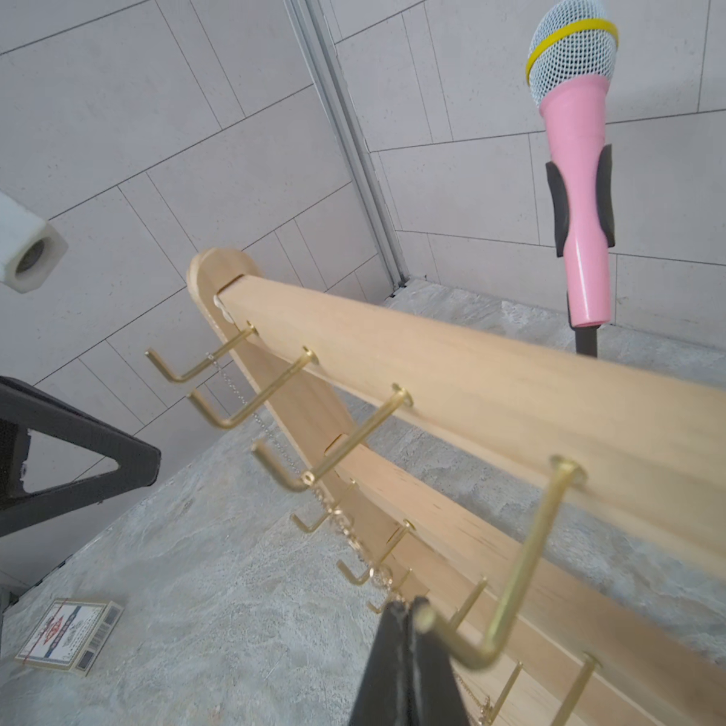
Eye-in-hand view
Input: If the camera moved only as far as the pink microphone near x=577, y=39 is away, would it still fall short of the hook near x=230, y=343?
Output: No
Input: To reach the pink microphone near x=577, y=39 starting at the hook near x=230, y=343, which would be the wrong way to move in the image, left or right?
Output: Left
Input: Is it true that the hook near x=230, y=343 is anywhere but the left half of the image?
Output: No
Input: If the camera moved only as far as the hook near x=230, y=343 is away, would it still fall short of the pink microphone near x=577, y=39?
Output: Yes
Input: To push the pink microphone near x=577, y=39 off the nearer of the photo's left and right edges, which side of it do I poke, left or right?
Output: Left
